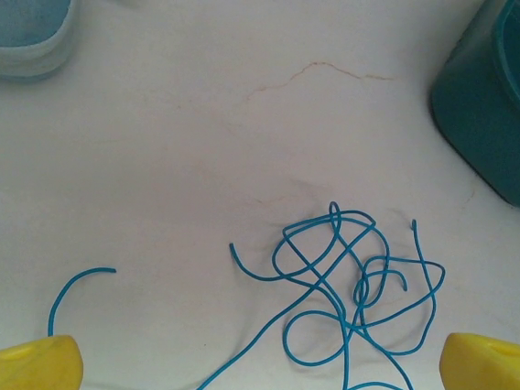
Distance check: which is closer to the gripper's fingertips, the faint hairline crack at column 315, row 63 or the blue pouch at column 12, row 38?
the blue pouch
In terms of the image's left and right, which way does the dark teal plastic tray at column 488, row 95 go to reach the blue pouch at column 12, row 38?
left
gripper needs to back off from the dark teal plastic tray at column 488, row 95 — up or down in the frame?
down
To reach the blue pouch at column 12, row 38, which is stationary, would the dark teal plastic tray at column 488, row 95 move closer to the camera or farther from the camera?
closer
